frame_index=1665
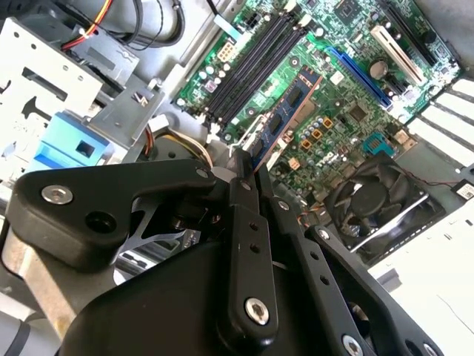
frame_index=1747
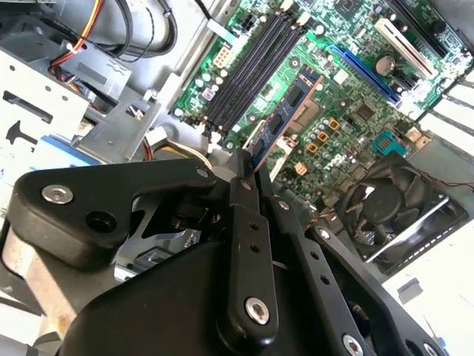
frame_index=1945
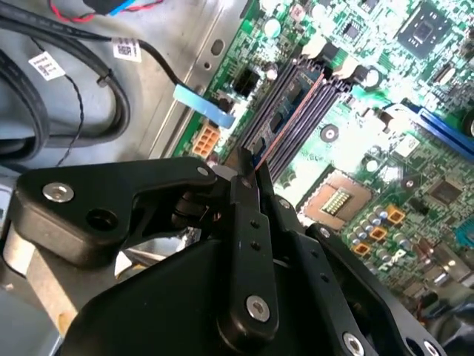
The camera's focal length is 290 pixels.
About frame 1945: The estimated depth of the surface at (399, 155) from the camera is 19.7cm.
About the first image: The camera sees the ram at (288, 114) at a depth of 14.1cm.
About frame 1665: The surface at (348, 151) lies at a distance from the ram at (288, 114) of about 27.7cm.
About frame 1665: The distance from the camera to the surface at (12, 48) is 18.2cm.
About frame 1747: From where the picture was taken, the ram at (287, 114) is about 12.9cm away.
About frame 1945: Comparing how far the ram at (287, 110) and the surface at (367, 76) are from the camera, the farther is the surface at (367, 76).
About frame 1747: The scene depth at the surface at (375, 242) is 27.5cm.
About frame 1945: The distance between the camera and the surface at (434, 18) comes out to 15.6cm.
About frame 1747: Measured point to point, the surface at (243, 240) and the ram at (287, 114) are 6.8cm apart.
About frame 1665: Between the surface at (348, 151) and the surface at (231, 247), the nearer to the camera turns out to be the surface at (231, 247).
